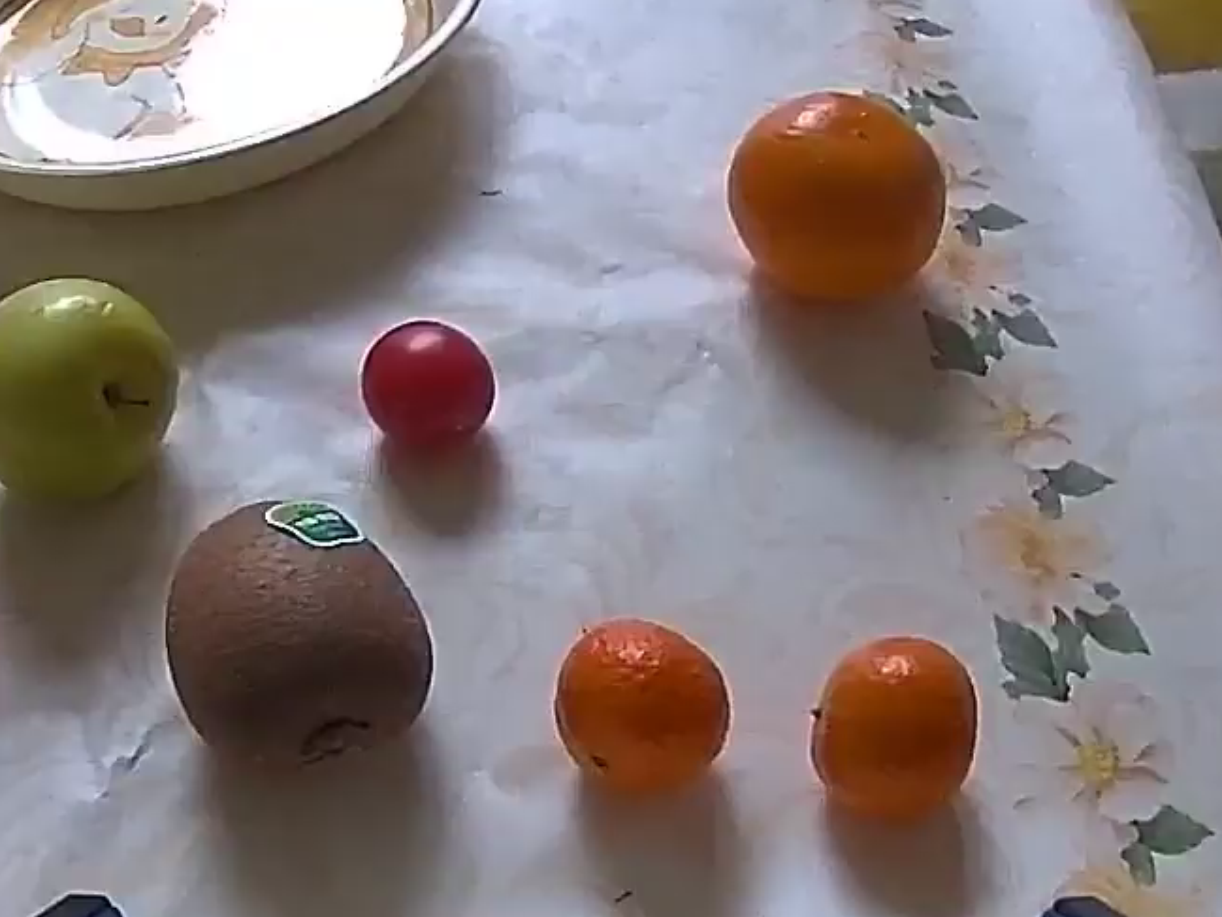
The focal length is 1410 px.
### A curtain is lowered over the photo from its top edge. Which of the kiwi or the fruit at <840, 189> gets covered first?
the fruit

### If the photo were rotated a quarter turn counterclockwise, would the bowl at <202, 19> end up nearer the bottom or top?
bottom

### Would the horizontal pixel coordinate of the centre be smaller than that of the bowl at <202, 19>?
no

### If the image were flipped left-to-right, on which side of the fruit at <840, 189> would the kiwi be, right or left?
right

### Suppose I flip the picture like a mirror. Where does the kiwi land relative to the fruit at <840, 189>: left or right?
right

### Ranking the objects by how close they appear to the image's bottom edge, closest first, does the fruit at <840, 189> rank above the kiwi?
no

